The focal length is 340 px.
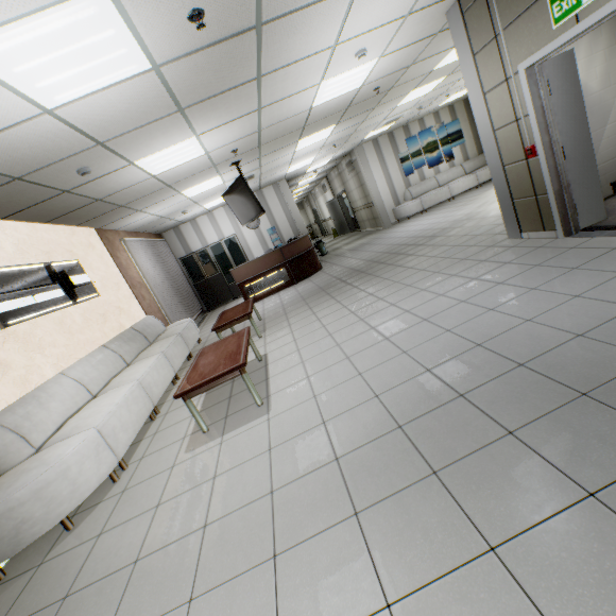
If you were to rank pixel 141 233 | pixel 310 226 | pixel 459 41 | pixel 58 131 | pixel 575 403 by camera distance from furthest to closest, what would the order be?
pixel 310 226 → pixel 141 233 → pixel 459 41 → pixel 58 131 → pixel 575 403

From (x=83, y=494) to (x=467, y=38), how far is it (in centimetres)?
678

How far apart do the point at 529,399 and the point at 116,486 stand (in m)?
3.73

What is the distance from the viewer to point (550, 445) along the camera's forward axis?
1.74 m

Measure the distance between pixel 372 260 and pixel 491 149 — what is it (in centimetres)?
403

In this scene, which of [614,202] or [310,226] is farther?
[310,226]

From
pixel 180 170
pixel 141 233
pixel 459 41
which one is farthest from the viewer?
pixel 141 233

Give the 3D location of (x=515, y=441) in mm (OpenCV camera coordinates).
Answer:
(1165, 747, 1855)

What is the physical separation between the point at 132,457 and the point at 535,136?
20.0ft

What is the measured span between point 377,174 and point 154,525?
13341 millimetres

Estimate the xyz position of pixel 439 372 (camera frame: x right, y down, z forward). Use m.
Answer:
(1.10, 0.54, 2.80)

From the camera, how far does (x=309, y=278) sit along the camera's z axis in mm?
10219

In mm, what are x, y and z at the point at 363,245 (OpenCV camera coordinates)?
(1971, -2163, 11846)

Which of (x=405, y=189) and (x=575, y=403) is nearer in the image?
(x=575, y=403)

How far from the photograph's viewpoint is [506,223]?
207 inches

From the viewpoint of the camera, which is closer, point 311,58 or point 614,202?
point 311,58

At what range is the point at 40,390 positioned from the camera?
400cm

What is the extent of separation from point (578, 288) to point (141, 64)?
171 inches

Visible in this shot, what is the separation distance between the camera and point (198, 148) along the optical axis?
5.56m

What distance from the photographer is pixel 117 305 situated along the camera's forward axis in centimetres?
706

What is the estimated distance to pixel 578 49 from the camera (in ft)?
15.5

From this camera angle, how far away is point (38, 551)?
2927 mm

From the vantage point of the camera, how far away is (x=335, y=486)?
2.13 metres
